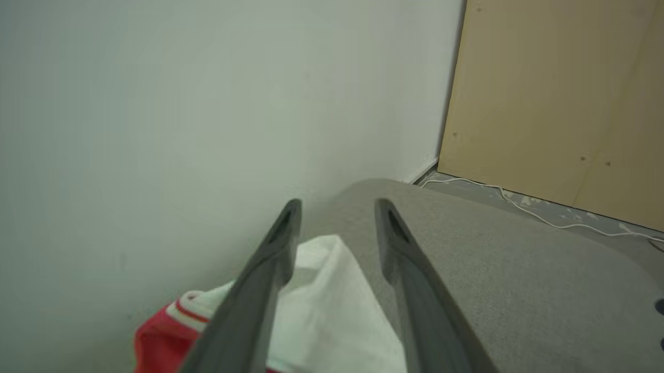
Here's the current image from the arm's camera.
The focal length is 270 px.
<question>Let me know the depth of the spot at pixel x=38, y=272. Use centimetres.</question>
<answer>Maybe 27.4 centimeters.</answer>
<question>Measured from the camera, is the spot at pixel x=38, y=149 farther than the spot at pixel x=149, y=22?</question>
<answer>No</answer>
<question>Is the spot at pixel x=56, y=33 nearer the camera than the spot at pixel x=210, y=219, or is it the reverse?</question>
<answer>It's the spot at pixel x=56, y=33.</answer>
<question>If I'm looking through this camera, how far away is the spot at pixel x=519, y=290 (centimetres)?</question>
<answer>Close to 33.3 centimeters.</answer>
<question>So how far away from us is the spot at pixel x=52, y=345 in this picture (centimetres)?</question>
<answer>29.8 centimeters, roughly.</answer>
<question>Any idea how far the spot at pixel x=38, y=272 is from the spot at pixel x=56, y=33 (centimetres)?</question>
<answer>Around 25.6 centimeters.</answer>
